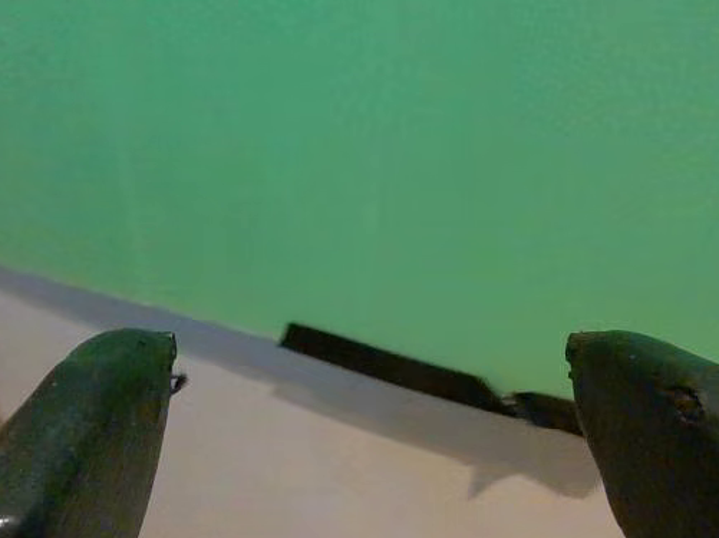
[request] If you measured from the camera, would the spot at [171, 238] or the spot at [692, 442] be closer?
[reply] the spot at [692, 442]
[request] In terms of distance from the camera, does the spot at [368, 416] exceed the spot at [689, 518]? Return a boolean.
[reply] true
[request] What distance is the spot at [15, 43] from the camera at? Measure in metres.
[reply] approximately 0.288 m
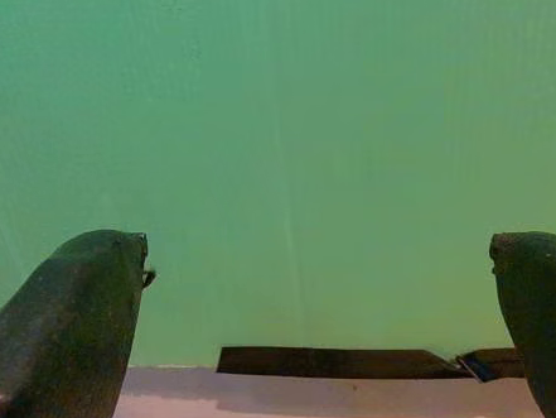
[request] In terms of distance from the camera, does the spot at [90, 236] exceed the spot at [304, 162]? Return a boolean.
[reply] false
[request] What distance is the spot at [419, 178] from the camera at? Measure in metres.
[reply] approximately 0.209 m
